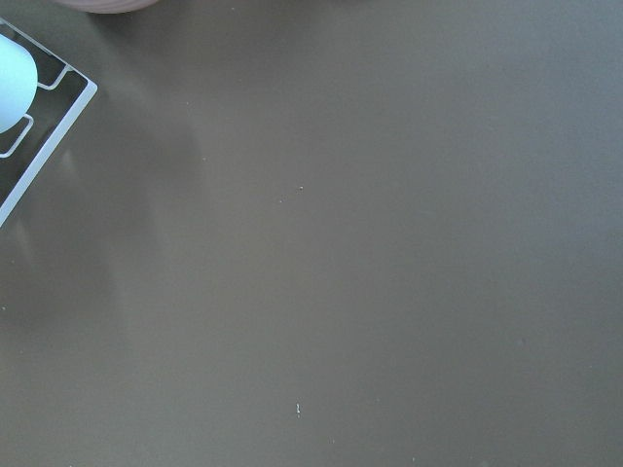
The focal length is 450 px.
Prompt: Let me know the depth of pixel (108, 215). In m, please. Leave out the unit.
Response: 0.403

Prompt: Let me know the depth of pixel (406, 207). In m, please. Leave out the unit.
Response: 0.397

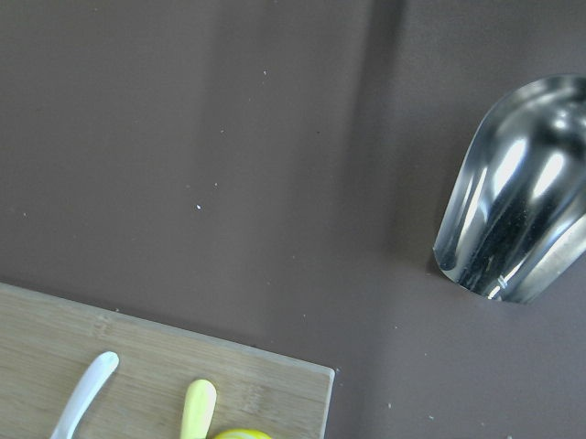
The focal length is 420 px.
Prompt: Let me know the depth of pixel (128, 66). In m, please. Leave out the unit.
Response: 0.361

Prompt: Let me know the depth of pixel (326, 103). In m, please. Leave out the unit.
Response: 0.323

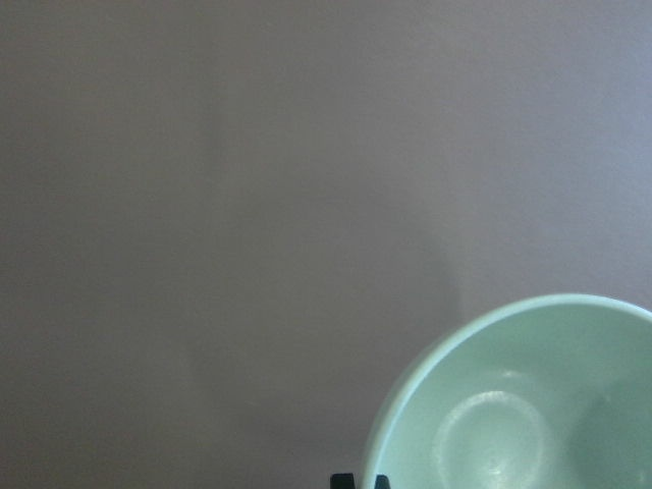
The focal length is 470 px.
Prompt: Let me know the depth of pixel (126, 376). In m, please. Leave out the unit.
Response: 0.222

Prompt: Let me know the depth of pixel (221, 104). In m, please. Leave out the unit.
Response: 0.232

